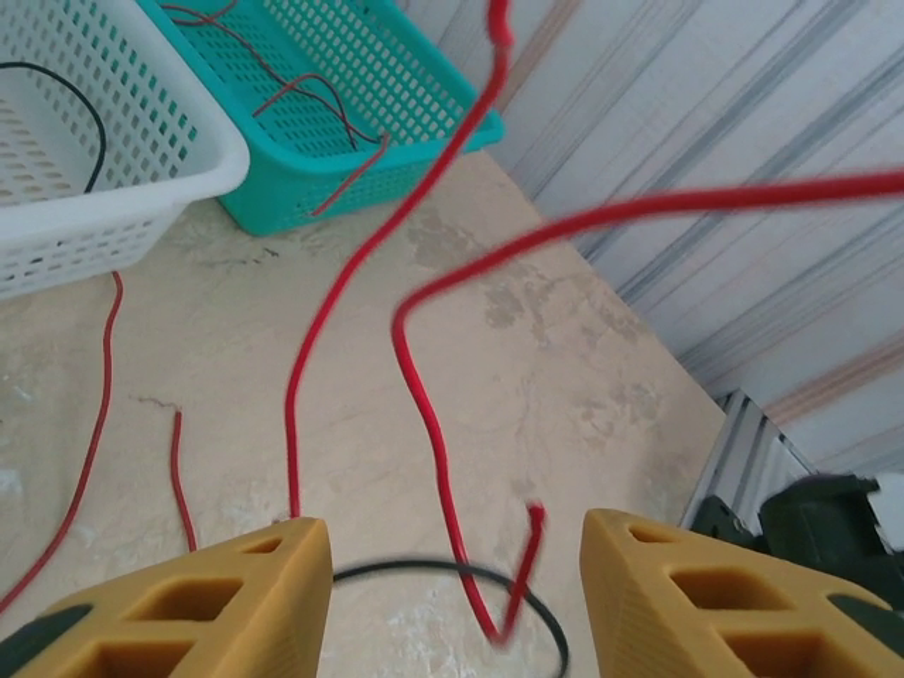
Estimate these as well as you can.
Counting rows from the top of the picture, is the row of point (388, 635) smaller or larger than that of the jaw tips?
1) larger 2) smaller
1
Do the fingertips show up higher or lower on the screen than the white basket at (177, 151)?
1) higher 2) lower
2
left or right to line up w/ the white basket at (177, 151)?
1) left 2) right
1
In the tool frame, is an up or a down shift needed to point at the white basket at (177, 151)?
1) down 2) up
2
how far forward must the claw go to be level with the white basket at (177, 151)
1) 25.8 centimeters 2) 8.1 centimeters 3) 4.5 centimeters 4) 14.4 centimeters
1
